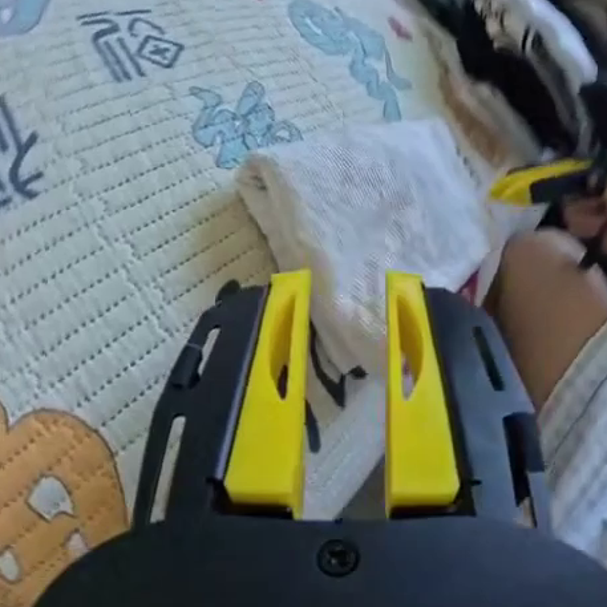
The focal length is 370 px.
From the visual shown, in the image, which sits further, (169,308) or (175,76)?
(175,76)

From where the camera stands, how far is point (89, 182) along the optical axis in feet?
0.780

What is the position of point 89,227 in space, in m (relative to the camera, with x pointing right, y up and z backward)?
(-0.149, 0.048, -0.232)

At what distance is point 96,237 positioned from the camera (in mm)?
233

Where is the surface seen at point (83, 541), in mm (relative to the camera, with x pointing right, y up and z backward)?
(-134, -143, -178)

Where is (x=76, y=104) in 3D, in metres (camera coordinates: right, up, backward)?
(-0.187, 0.151, -0.241)

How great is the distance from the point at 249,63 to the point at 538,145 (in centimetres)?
81.8

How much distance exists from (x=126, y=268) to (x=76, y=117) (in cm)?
13.2

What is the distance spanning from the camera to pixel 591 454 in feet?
1.236

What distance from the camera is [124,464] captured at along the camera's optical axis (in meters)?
0.207

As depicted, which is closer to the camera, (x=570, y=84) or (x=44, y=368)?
(x=44, y=368)

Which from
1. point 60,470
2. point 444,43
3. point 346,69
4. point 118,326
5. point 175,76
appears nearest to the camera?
point 60,470

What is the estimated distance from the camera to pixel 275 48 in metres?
0.380

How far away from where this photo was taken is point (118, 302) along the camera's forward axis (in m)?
0.232

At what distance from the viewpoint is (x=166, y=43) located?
29.9 cm

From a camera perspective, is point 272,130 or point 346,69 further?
point 346,69

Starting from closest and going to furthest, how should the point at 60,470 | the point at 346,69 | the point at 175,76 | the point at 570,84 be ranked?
1. the point at 60,470
2. the point at 175,76
3. the point at 346,69
4. the point at 570,84

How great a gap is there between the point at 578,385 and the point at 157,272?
56.4 cm

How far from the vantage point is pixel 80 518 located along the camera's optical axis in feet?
0.600

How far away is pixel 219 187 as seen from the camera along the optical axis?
0.293m

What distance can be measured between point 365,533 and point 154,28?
424 mm

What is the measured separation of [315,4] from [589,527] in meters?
0.827

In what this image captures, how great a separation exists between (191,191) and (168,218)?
0.104 feet
